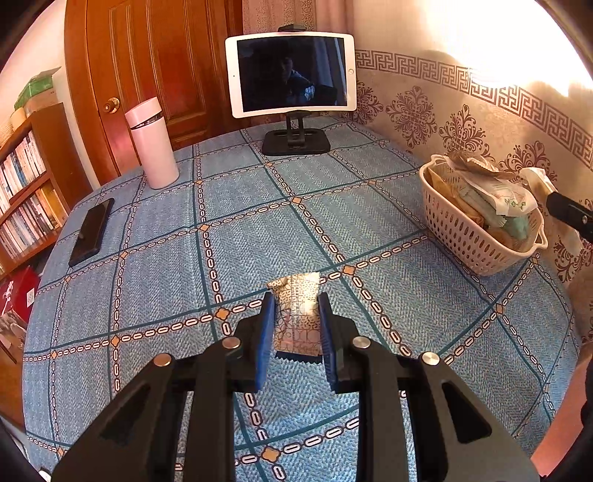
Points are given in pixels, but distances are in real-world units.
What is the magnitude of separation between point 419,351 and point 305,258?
144mm

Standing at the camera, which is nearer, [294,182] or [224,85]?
[294,182]

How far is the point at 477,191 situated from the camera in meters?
0.16

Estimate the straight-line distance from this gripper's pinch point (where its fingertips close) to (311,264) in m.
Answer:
0.10

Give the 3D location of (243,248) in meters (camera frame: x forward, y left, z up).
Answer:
(0.249, 0.057, -0.006)

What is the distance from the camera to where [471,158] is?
166mm

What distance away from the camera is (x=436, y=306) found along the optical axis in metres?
0.18

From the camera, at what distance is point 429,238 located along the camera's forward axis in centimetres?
24.4

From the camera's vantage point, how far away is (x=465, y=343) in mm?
149

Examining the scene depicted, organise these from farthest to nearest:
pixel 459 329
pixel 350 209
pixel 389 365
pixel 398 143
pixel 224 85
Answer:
1. pixel 224 85
2. pixel 398 143
3. pixel 350 209
4. pixel 459 329
5. pixel 389 365

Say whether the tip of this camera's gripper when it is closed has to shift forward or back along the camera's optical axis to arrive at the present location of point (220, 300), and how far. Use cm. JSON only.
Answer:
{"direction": "forward", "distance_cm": 7.1}

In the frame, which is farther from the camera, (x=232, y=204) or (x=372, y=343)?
(x=232, y=204)

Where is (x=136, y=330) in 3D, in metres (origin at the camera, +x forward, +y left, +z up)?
(0.175, 0.157, -0.087)

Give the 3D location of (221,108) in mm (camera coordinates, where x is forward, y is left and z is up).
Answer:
(822, 312, 578)

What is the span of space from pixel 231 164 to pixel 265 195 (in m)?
0.14

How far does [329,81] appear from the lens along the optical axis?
345 mm

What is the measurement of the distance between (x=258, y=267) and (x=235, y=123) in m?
0.89

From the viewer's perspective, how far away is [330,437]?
4.55 inches

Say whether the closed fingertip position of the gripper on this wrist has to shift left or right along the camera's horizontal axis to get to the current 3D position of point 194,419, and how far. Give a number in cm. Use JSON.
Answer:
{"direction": "left", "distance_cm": 2.6}

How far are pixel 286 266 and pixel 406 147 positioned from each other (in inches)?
17.18

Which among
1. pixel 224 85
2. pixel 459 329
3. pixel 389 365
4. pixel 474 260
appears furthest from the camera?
pixel 224 85

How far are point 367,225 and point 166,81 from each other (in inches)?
37.86

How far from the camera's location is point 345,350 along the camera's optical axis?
76 millimetres

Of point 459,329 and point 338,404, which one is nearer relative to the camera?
point 338,404

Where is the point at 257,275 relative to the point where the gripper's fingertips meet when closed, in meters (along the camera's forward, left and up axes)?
(0.092, 0.036, 0.003)

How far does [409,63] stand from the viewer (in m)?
0.32

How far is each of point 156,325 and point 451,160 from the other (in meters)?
0.36
